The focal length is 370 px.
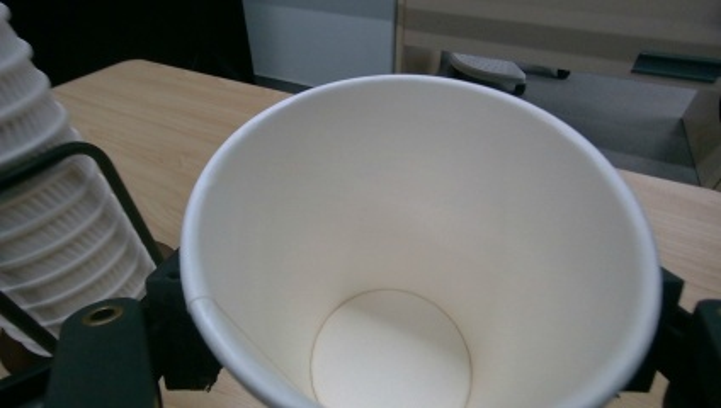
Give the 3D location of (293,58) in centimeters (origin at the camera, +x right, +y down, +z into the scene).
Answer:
(-30.2, -65.9, 167.6)

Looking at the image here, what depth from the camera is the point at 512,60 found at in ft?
4.349

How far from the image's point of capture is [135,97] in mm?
496

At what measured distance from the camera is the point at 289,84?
1775 mm

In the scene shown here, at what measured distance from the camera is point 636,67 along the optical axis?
3.798ft

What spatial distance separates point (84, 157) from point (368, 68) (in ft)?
4.895

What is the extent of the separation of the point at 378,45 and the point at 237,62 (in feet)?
1.973

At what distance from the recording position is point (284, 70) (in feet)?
5.689

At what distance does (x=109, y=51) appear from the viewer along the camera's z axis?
114.6 cm

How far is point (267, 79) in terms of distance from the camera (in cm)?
181.3

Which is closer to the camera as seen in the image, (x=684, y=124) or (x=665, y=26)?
(x=665, y=26)

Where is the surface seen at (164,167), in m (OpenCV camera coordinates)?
(-0.197, -0.036, 0.371)

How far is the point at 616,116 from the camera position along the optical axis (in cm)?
165.4

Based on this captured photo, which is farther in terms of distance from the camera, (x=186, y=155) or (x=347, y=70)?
(x=347, y=70)

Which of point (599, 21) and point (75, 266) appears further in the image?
point (599, 21)

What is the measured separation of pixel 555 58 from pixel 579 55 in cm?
7.1

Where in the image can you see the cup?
[425, 247]

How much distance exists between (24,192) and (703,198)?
1.541 feet
